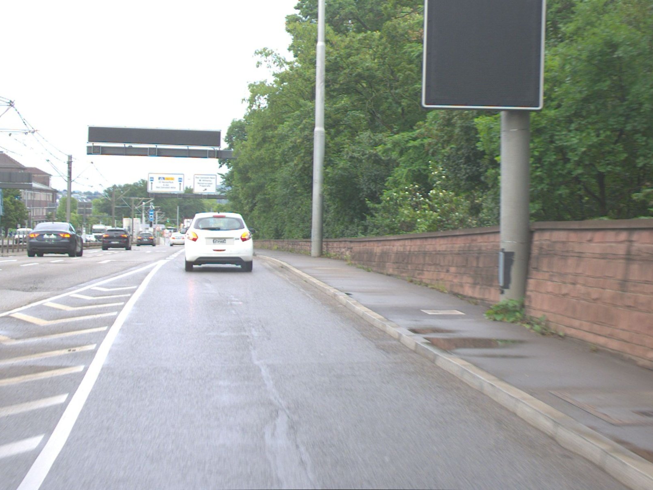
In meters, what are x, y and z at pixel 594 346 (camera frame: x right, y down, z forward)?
(2.78, 1.04, 14.53)

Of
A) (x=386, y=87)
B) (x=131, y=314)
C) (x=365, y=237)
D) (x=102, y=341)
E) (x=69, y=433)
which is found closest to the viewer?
(x=69, y=433)

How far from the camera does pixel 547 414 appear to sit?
9.77 metres

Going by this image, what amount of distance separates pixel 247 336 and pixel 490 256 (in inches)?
213

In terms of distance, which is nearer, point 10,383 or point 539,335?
point 10,383

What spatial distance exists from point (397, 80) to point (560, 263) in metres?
38.2

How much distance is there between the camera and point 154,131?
262 ft

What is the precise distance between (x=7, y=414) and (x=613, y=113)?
15.6 metres

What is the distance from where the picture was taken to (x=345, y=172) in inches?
1823

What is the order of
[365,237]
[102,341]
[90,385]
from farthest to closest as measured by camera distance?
1. [365,237]
2. [102,341]
3. [90,385]

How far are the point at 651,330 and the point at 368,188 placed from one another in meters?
34.2

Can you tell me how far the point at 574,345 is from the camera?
48.7 ft

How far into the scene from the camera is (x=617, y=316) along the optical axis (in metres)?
13.8

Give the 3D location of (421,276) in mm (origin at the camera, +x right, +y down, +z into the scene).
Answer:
(1829, 597, 26959)

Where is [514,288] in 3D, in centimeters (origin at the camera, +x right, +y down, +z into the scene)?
(240, 55, 1782)

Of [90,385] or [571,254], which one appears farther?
[571,254]

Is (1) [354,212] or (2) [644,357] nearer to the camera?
(2) [644,357]

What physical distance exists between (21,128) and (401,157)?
30.8 metres

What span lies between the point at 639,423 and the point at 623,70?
48.9 ft

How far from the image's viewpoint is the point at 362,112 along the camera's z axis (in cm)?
5741

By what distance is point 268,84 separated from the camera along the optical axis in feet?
230

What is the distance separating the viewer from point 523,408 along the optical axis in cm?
1048

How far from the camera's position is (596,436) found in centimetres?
884
